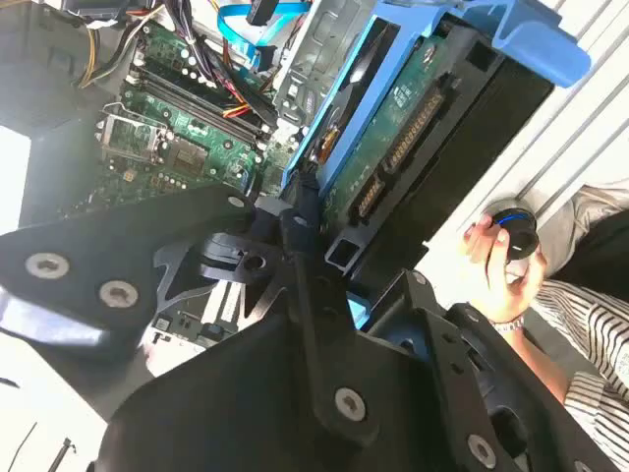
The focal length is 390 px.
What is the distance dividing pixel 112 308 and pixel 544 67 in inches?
4.09

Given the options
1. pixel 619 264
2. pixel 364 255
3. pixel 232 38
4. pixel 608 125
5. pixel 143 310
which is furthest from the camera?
pixel 619 264

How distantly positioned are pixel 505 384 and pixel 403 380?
0.04m

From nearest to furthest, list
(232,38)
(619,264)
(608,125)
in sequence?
(232,38) → (608,125) → (619,264)

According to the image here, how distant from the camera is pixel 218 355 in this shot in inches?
2.68

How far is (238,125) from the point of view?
43.0 cm

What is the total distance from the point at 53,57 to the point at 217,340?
355 mm

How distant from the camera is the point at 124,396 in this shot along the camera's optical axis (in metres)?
0.06

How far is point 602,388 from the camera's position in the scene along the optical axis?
0.68 meters

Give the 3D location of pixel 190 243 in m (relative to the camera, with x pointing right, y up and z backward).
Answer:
(-0.029, -0.002, -0.093)

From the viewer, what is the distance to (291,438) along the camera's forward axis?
6.1cm

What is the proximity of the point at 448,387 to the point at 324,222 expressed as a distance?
7.4 cm

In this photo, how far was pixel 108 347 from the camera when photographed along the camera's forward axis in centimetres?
6.3

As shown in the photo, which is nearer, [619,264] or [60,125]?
[60,125]

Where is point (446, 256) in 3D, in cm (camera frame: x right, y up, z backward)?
(18.8, -3.1, -54.5)

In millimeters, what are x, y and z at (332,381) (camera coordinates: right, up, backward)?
(3, -25, -68)

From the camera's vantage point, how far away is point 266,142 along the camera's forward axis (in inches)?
17.32

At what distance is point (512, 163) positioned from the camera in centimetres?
47.4

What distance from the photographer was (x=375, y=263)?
0.12 metres

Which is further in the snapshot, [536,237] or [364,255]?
[536,237]

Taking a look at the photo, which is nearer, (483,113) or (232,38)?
(483,113)

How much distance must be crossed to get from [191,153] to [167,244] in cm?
40.1

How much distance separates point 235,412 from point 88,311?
29mm
